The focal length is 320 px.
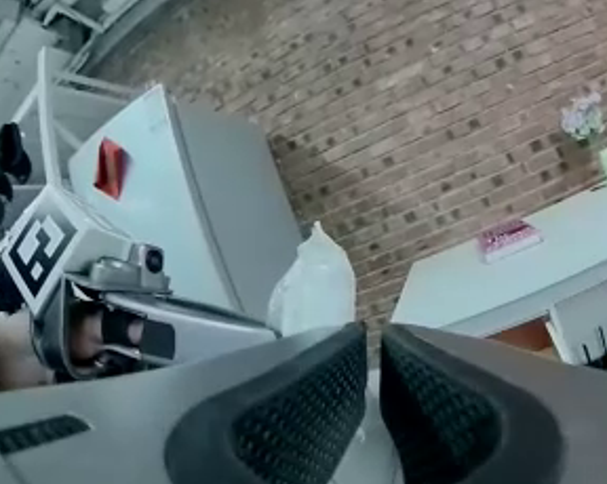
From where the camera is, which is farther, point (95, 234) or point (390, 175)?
point (390, 175)

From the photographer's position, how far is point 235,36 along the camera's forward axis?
55.89 inches

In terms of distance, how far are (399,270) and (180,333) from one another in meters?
1.220

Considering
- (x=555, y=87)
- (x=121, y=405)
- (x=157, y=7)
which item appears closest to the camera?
(x=121, y=405)

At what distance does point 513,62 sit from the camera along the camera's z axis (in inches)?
37.27

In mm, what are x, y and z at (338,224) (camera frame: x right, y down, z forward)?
(148, -75, 1379)

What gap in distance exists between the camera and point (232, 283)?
90.3cm

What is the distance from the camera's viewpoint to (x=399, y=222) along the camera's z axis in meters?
1.271

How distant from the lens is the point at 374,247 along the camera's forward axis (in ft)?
4.386

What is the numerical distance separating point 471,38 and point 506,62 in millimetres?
181

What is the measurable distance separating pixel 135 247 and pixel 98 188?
904mm

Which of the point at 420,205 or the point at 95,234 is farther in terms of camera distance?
the point at 420,205

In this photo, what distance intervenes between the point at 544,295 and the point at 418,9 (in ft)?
4.011

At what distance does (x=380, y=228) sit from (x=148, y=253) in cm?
115.5

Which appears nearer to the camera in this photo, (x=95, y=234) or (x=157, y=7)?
(x=95, y=234)

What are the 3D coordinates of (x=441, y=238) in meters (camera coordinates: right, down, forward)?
(0.551, 0.003, 1.217)

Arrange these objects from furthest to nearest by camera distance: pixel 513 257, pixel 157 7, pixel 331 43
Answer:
pixel 157 7
pixel 331 43
pixel 513 257

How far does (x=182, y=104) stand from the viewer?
0.911 m

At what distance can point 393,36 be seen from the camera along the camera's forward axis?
3.666 feet

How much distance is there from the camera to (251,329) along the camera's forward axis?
7.99 inches

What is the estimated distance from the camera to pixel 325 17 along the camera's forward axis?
47.87 inches

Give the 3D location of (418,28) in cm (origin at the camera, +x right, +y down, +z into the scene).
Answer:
(46.2, -88.7, 106.7)

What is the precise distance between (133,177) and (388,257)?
3.233 feet
